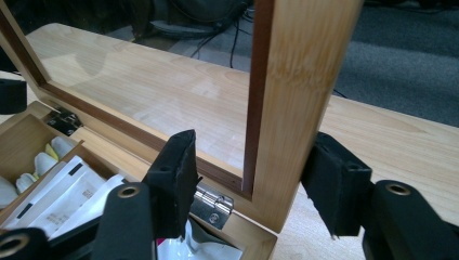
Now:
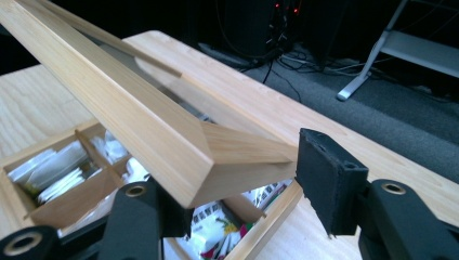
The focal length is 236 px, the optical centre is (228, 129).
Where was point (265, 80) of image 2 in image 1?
[235, 43]
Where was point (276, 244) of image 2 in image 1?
out of view
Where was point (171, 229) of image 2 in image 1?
on the gripper
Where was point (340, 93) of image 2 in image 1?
hidden
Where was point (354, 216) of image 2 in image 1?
on the gripper
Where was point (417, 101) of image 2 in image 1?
[405, 20]
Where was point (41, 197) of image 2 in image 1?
out of view
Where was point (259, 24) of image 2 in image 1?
out of view
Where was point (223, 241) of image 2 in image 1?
out of view
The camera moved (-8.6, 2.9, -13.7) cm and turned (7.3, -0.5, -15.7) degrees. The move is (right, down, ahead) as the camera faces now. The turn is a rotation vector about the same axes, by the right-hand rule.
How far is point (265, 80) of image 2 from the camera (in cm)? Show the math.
In image 1: (235, 43)
Lens distortion: small
With the camera's turn undone = (235, 43) rotated by (-7.3, 0.5, 15.7) degrees = (255, 80)
Disparity in x = 255 - 265 = -10 px
Pixels from centre = 255 - 228 = 27 px
Depth = (focal length * move right - pixels from centre * move ahead) / disparity = (236 * (-8.6) - 27 * (-13.7)) / (-10) = (-2029.6 - (-369.9)) / (-10) = -1659.7 / (-10) = 166.0 cm
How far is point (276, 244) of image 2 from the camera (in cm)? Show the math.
In image 1: out of view, so can't triangulate
Estimated depth ~ 26.3 cm
